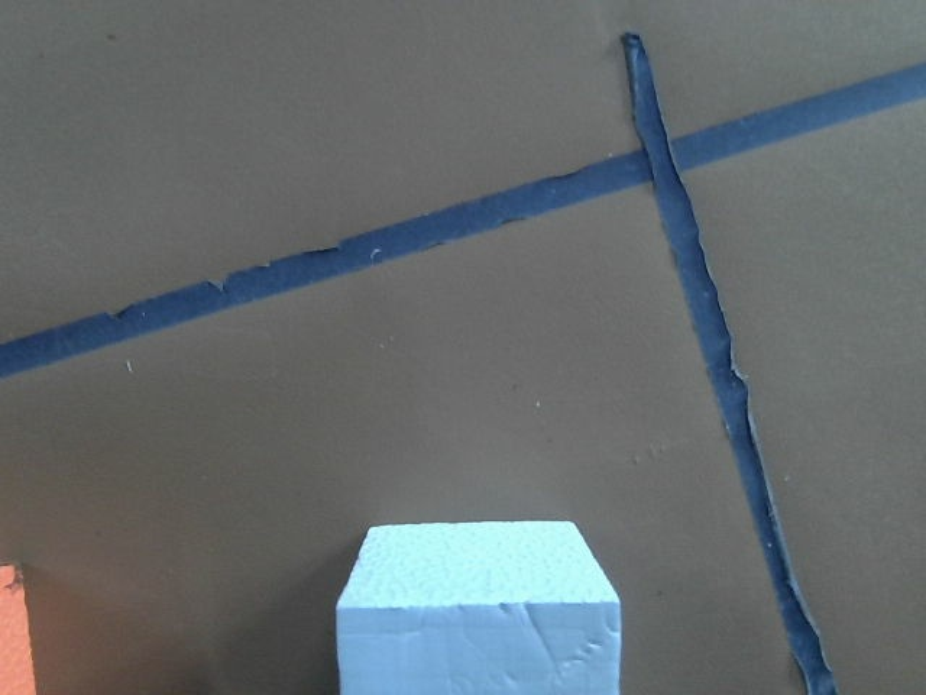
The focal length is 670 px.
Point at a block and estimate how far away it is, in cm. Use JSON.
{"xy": [478, 608], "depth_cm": 13.7}
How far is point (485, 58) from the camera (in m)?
0.20
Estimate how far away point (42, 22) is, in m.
0.19
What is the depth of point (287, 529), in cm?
19.6
